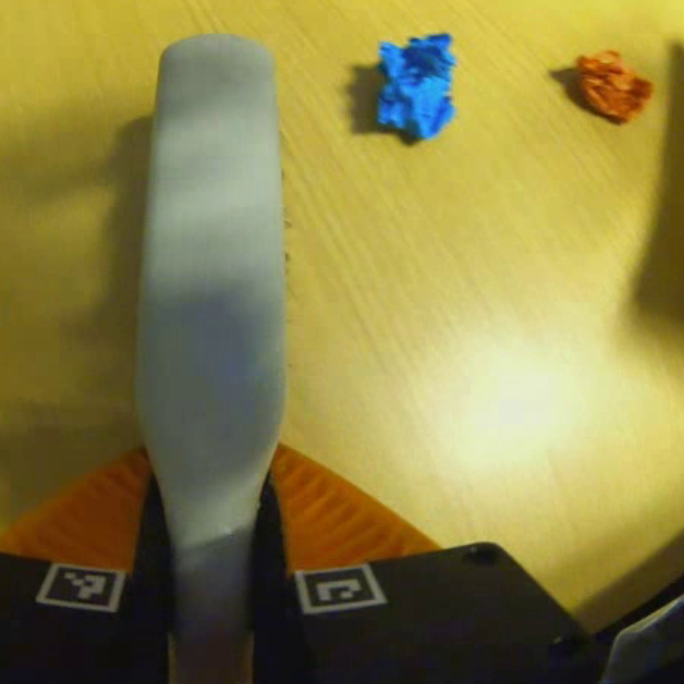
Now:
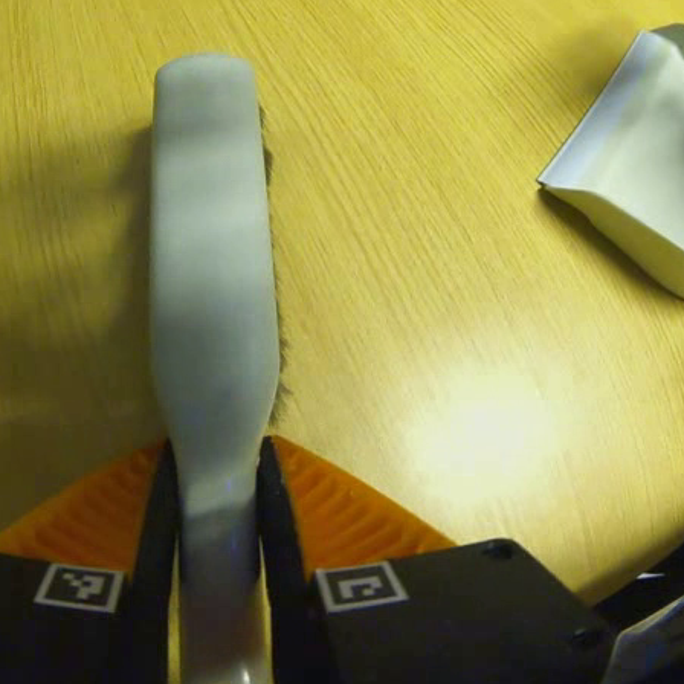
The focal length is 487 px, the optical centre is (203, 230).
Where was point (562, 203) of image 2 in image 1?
moved
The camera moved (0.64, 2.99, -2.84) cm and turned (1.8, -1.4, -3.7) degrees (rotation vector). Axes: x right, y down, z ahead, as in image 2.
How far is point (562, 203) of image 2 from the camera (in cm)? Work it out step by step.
Same point in image 1: it moved, so can't triangulate
Estimated depth: about 17.4 cm
